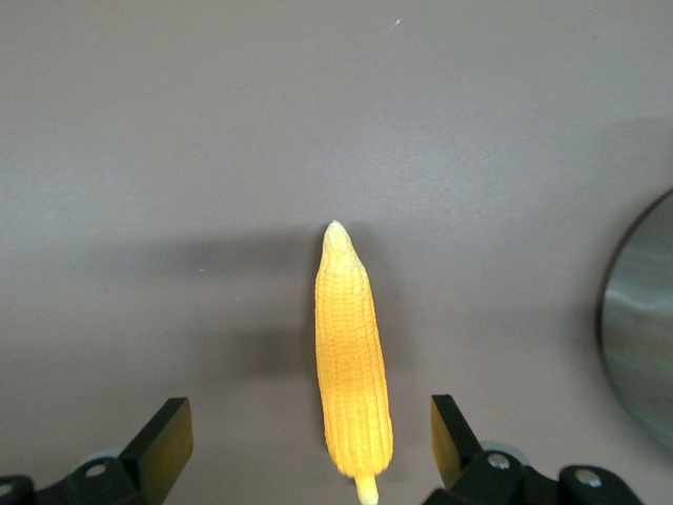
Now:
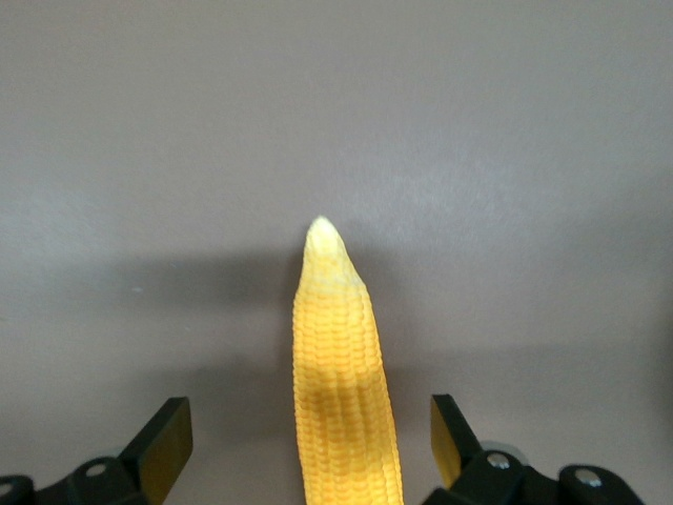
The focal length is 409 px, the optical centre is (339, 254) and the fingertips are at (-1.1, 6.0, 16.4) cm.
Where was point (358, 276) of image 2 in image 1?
[360, 262]
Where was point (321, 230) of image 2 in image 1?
[334, 230]
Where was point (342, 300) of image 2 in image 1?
[349, 278]
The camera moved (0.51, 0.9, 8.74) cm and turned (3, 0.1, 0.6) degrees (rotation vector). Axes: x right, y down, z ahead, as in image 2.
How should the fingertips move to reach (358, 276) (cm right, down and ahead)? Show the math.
Same point in image 1: (360, 262)
Lens distortion: small
Corrected for the turn = (360, 262) rotated by (-3, -0.1, -0.6) degrees = (360, 283)
Disparity in y = 283 - 276 = 7 px, too small to triangulate
Depth by eye: about 19.5 cm
Right of the camera = (x - centre x) * depth / focal length = (358 - 339) * 19.5 / 409 = 0.9 cm
Down from the camera = (y - centre y) * depth / focal length = (276 - 254) * 19.5 / 409 = 1.0 cm
Offset = (right, down, depth) - fingertips = (0.9, 1.0, 19.5) - (-1.1, 6.0, 16.4) = (2.0, -5.0, 3.1) cm
Would the fingertips close on that exact spot? no
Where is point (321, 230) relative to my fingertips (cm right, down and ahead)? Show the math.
Same point in image 1: (334, 230)
Lens distortion: small
Corrected for the turn = (334, 230) rotated by (-3, -0.1, -0.6) degrees = (333, 251)
Disparity in y = 251 - 230 = 21 px
Pixels from centre = 251 - 254 = -3 px
Depth = (focal length * move down - pixels from centre * move ahead) / disparity = (409 * 0.9 - (-3) * 8.74) / 21 = (368.1 - (-26.22)) / 21 = 394.32 / 21 = 18.8 cm
Right of the camera = (x - centre x) * depth / focal length = (321 - 339) * 18.8 / 409 = -0.8 cm
Down from the camera = (y - centre y) * depth / focal length = (230 - 254) * 18.8 / 409 = -1.1 cm
Offset = (right, down, depth) - fingertips = (-0.8, -1.1, 18.8) - (-1.1, 6.0, 16.4) = (0.3, -7.1, 2.4) cm
Would the fingertips close on that exact spot? no
